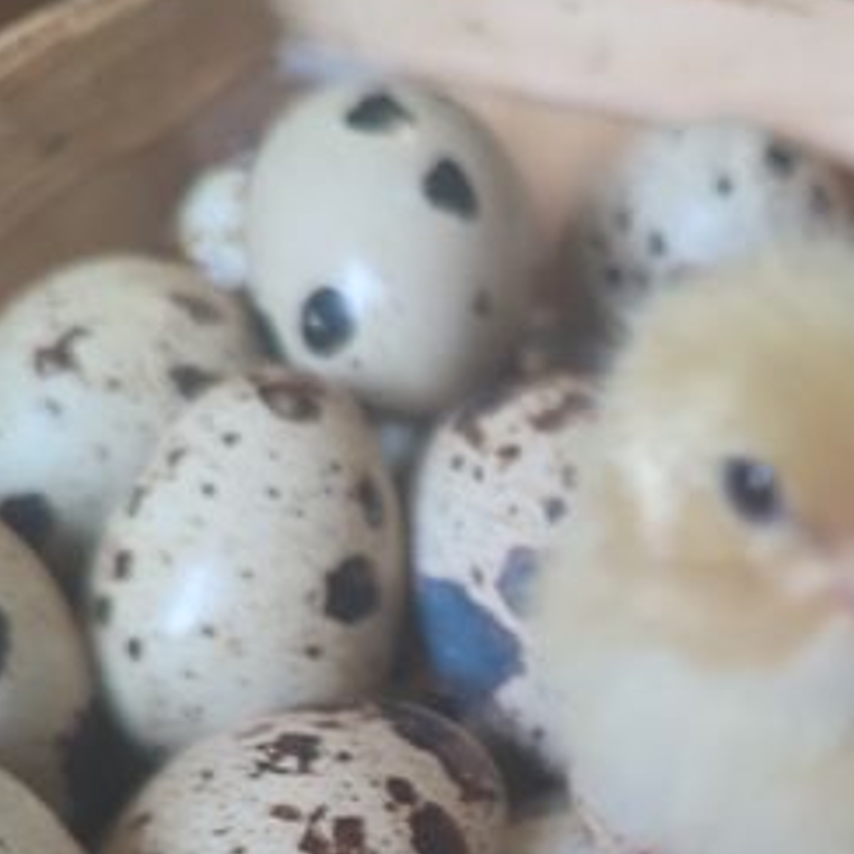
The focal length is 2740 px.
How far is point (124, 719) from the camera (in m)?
0.194
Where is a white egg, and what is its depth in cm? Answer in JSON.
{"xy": [250, 565], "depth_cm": 18.7}
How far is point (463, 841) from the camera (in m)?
0.181
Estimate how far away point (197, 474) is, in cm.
18.7
